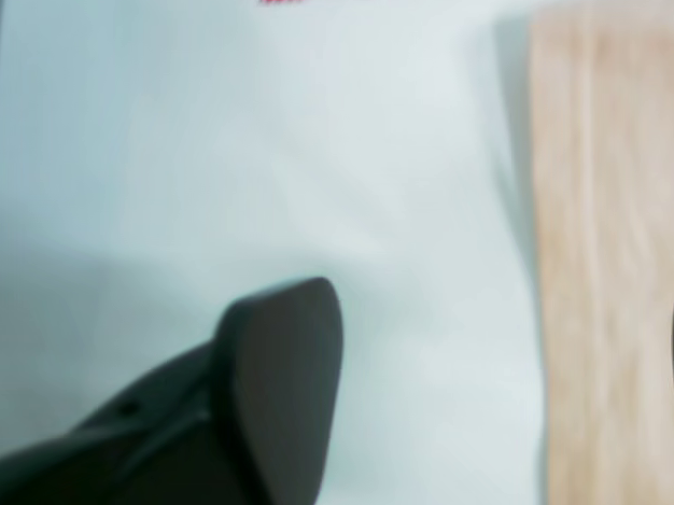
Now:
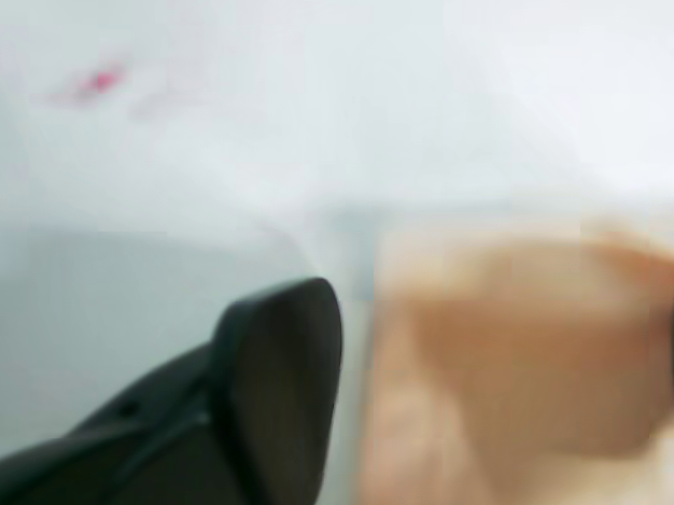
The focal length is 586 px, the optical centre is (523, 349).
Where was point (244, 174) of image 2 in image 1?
[445, 33]
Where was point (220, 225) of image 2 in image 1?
[433, 66]
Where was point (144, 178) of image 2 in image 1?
[391, 49]
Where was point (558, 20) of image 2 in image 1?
out of view
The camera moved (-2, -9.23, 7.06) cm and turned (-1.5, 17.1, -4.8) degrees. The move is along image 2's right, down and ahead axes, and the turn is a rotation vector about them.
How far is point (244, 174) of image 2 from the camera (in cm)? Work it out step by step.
In image 1: (445, 33)
Lens distortion: small
Corrected for the turn = (445, 33) rotated by (1.5, -17.1, 4.8) degrees = (283, -29)
Shift in y = -29 − 174 = -203 px
Pixels from centre = -29 − 349 = -378 px
Depth = (focal length × move down − pixels from centre × move ahead) ÷ shift = (586 × (-9.23) − (-378) × 7.06) ÷ (-203) = (-5408.78 − (-2668.68)) ÷ (-203) = -2740.1 ÷ (-203) = 13.5 cm
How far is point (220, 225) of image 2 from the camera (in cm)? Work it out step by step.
In image 1: (433, 66)
Lens distortion: small
Corrected for the turn = (433, 66) rotated by (1.5, -17.1, 4.8) degrees = (265, 4)
Shift in y = 4 − 225 = -221 px
Pixels from centre = 4 − 349 = -345 px
Depth = (focal length × move down − pixels from centre × move ahead) ÷ shift = (586 × (-9.23) − (-345) × 7.06) ÷ (-221) = (-5408.78 − (-2435.7)) ÷ (-221) = -2973.08 ÷ (-221) = 13.5 cm
